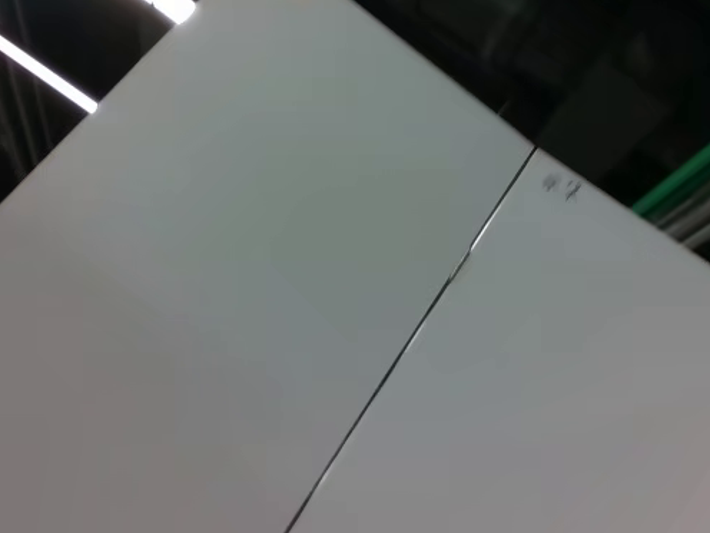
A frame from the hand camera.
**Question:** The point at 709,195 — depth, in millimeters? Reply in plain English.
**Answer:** The point at 709,195 is at a depth of 3149 mm.

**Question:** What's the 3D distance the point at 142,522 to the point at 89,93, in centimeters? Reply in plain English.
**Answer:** The distance from the point at 142,522 to the point at 89,93 is 513.0 cm.

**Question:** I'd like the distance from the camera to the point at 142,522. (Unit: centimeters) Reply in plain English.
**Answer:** The depth of the point at 142,522 is 78.3 cm.

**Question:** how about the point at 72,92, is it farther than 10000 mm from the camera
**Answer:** no

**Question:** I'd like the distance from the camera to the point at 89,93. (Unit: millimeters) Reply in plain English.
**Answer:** Relative to the camera, the point at 89,93 sits at a depth of 5511 mm.

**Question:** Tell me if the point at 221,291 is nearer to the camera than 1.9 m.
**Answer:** yes

